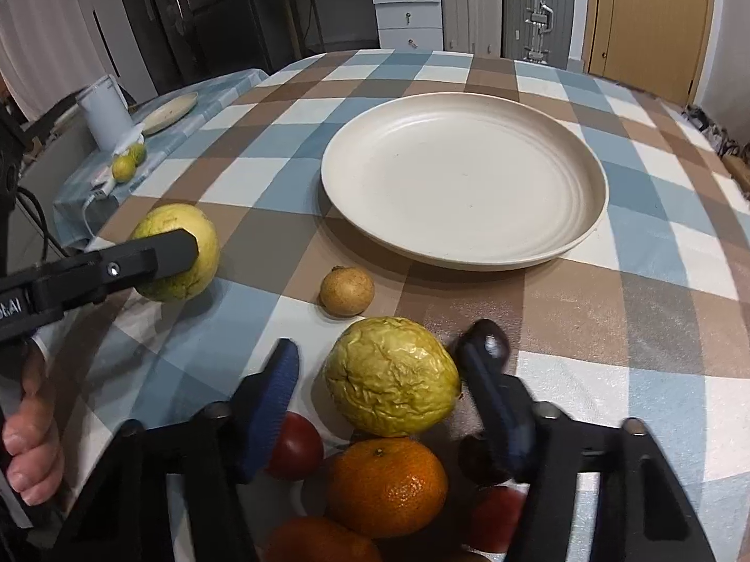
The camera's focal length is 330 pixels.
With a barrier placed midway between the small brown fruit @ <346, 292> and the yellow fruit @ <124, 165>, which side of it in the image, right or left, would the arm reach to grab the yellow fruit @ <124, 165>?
left
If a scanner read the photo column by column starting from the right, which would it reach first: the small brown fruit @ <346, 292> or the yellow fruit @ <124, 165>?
the small brown fruit
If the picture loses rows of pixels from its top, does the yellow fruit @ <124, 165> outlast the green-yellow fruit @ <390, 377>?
no
